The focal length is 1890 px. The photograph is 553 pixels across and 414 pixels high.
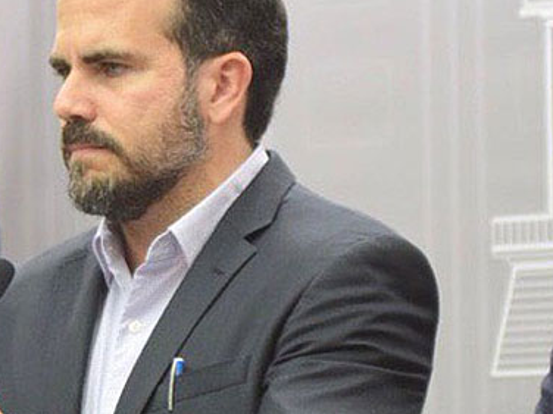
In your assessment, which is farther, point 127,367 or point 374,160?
point 374,160

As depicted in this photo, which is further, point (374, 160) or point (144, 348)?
point (374, 160)

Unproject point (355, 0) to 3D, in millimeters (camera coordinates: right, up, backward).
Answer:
(200, 525, -4811)

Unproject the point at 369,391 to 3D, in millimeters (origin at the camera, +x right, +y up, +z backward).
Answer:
(135, -266, -2731)

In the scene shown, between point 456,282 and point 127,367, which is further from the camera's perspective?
point 456,282

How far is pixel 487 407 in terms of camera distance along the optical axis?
4.54 meters

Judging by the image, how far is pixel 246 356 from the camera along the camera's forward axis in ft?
9.10

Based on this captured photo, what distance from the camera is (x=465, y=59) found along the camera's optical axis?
464 cm

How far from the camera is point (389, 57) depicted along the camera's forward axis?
4.75 m

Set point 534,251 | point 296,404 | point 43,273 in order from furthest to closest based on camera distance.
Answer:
1. point 534,251
2. point 43,273
3. point 296,404

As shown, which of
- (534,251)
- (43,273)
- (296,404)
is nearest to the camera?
(296,404)

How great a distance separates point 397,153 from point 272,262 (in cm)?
189

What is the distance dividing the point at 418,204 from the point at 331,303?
1.94m

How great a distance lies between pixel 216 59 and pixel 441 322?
1.64 metres

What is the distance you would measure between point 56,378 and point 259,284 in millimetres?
354

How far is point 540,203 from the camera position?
452 centimetres

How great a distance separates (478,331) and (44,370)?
184cm

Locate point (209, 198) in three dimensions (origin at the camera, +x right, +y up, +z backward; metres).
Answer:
(-0.11, 0.01, -3.00)

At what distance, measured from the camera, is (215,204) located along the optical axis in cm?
301

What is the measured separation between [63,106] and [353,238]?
0.52 meters

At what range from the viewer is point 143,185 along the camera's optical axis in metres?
2.99

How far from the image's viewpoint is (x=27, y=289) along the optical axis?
312 centimetres

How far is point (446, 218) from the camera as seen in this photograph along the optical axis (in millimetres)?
4644
